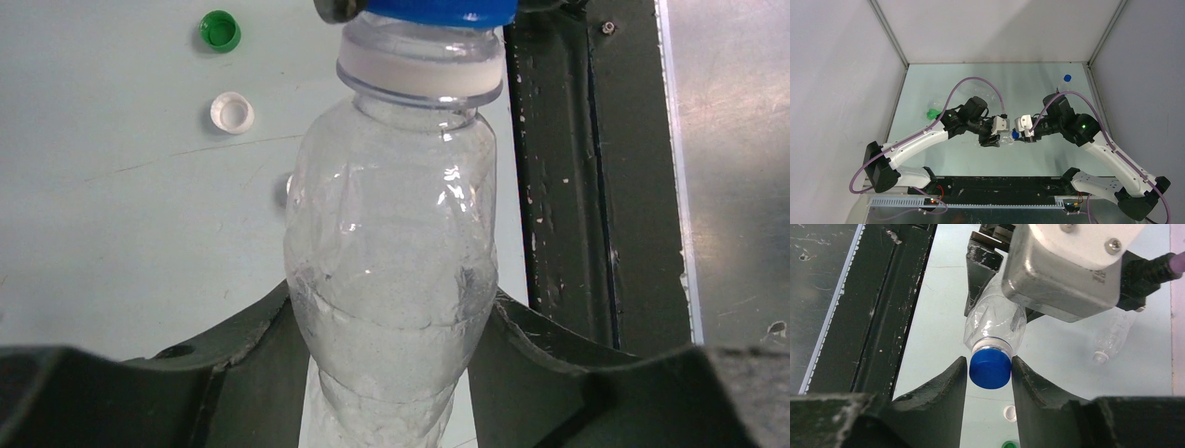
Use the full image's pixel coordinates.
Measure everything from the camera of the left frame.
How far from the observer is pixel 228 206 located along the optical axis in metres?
0.33

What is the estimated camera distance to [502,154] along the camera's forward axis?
1.066 ft

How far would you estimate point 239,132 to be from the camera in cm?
32.4

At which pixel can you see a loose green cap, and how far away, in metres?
(220, 29), 0.327 metres

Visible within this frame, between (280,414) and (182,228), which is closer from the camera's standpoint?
(280,414)

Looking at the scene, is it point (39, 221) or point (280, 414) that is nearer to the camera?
point (280, 414)

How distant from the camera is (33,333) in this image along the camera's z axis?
0.32 m

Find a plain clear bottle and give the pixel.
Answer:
(390, 235)

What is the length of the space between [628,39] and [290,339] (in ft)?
1.18

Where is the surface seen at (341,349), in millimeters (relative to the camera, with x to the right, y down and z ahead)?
(-12, 28, 90)

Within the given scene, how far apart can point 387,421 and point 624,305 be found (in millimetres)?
283

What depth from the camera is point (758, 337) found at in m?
0.31

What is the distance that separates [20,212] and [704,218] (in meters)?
0.56

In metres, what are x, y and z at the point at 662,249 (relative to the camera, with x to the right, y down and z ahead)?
(0.211, 0.020, 0.316)

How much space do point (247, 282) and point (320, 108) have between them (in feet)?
0.50

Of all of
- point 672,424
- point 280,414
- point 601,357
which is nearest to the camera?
point 672,424

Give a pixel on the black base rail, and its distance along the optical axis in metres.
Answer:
(559, 185), 0.322 metres

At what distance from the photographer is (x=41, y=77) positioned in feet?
1.08

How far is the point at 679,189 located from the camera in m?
0.32

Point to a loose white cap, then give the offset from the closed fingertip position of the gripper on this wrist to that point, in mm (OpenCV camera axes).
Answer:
(233,113), offset (-131, -109, 173)

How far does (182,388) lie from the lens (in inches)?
2.03
